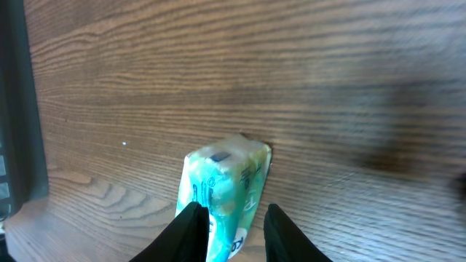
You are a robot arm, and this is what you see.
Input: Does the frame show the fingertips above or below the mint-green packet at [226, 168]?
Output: below
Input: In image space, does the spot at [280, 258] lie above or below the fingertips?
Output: below
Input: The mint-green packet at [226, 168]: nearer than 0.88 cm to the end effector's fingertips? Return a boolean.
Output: false
